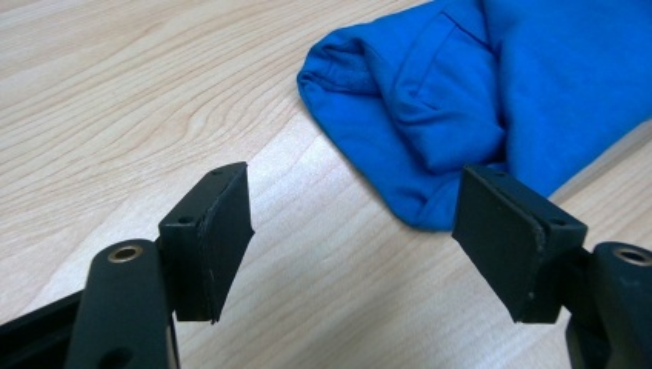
nearest to cam (the surface at (302, 349)|the surface at (268, 16)) ... The surface at (302, 349).
nearest to cam (the surface at (271, 317)|the surface at (113, 179)) ... The surface at (271, 317).
nearest to cam (the surface at (552, 105)|the surface at (34, 306)) ... The surface at (34, 306).
